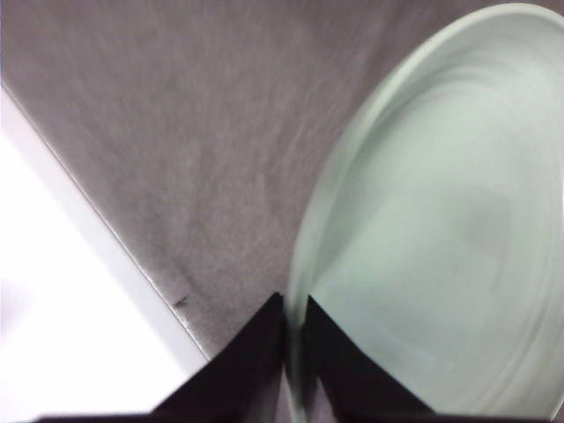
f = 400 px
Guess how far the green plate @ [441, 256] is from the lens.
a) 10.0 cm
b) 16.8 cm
b) 16.8 cm
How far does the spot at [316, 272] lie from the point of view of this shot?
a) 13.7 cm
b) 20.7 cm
a) 13.7 cm
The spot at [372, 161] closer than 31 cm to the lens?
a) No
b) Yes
b) Yes
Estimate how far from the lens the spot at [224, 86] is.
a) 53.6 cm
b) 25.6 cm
b) 25.6 cm
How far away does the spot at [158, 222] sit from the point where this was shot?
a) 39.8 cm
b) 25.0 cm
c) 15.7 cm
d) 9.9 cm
b) 25.0 cm
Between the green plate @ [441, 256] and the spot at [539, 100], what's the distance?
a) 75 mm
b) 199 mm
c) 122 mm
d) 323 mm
a) 75 mm
